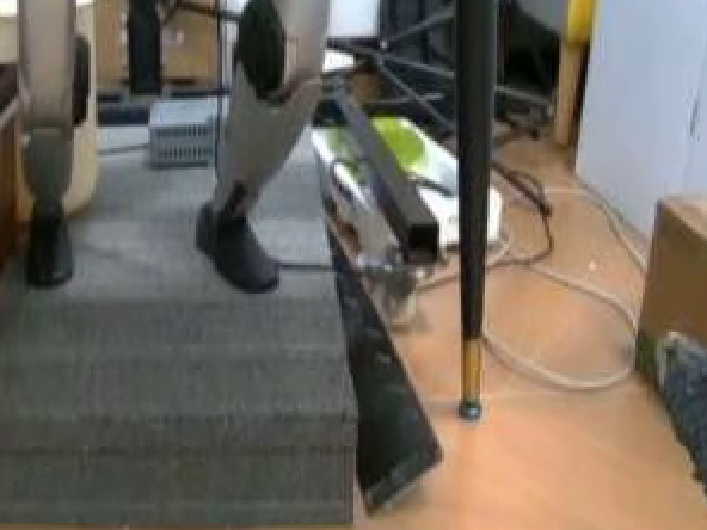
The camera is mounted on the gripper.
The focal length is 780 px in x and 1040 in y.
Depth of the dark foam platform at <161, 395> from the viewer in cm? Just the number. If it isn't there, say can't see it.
86.9
